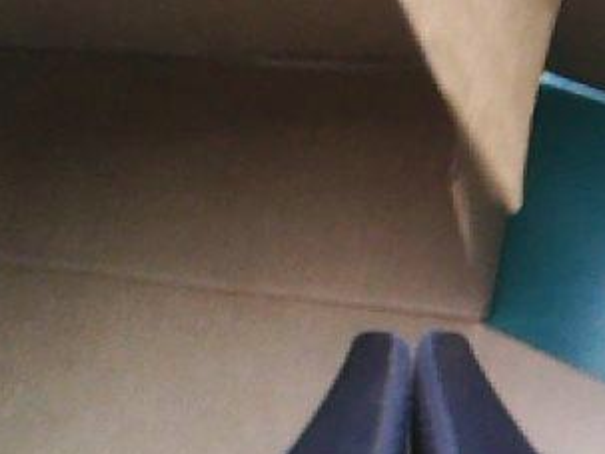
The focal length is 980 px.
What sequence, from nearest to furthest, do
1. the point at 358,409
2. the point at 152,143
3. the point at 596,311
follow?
the point at 358,409, the point at 596,311, the point at 152,143

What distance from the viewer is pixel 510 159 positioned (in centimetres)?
21.3

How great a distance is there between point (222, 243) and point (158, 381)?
0.178ft

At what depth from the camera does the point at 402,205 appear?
35.9 cm

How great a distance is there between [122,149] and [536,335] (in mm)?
186

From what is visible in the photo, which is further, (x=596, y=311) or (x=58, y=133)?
(x=58, y=133)

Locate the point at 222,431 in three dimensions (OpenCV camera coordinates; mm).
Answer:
(-26, 68, 346)

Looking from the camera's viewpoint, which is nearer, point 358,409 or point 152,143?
point 358,409

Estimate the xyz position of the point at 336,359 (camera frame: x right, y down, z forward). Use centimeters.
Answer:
(1.2, 4.5, 34.3)

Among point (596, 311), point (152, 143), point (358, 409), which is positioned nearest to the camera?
point (358, 409)

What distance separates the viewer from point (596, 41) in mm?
311

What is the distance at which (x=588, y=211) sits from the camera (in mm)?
337

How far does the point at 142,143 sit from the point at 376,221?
0.358 ft

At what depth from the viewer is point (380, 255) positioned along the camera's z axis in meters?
0.354

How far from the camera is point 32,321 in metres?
0.390

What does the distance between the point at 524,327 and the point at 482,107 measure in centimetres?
14.7

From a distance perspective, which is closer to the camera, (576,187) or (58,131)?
(576,187)

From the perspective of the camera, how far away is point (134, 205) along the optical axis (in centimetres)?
39.7

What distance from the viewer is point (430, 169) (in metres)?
0.362

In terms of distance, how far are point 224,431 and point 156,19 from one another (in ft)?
0.488

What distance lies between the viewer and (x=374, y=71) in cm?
38.5

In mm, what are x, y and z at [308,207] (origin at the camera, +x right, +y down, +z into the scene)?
(2, -8, 371)

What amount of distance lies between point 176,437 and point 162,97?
142 mm
